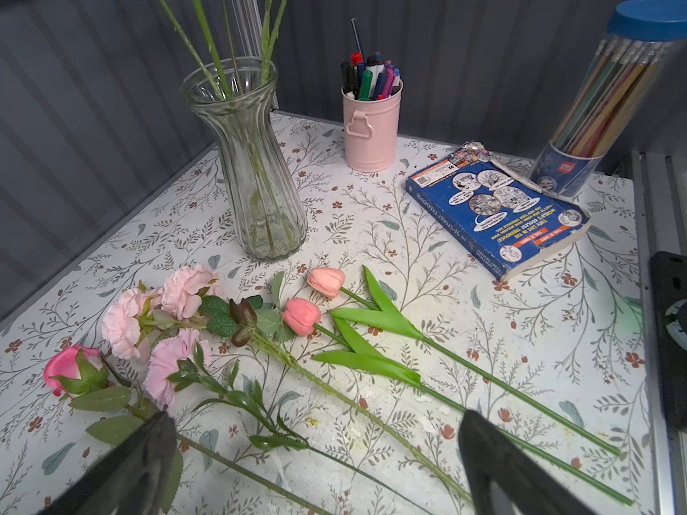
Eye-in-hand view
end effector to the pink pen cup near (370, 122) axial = 41.9 centimetres
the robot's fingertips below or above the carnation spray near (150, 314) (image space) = Below
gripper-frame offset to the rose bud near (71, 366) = Left 26.0 centimetres, down 14.9 centimetres, forward 16.8 centimetres
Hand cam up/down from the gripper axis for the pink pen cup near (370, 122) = Up
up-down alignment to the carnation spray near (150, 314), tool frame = Down 11.6 centimetres
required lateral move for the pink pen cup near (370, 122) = Right
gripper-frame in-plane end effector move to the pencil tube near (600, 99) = Right 31.3 centimetres, up 9.0 centimetres
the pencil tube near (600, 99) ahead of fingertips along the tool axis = 29.5 centimetres
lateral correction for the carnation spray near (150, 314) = Left
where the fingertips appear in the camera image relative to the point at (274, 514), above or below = Above
